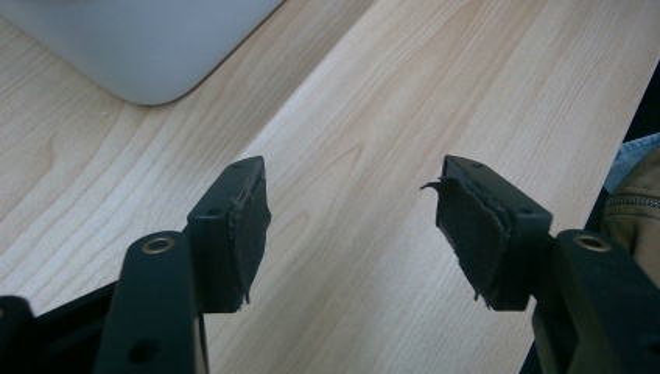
the spot at pixel column 196, row 217 distance from viewpoint = 75 mm
the spot at pixel column 452, row 320-the spot at pixel column 133, row 275 closer to camera = the spot at pixel column 133, row 275
viewer distance to the spot at pixel column 294, row 195 = 177 mm
viewer distance to the spot at pixel column 617, row 33 = 228 mm
the spot at pixel column 558, row 109 z distance from camera = 206 mm
the spot at pixel column 558, row 109 ↔ the spot at pixel column 294, row 195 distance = 169 mm
estimated 3D distance, the spot at pixel column 452, row 320 to the spot at pixel column 617, row 33 = 227 mm
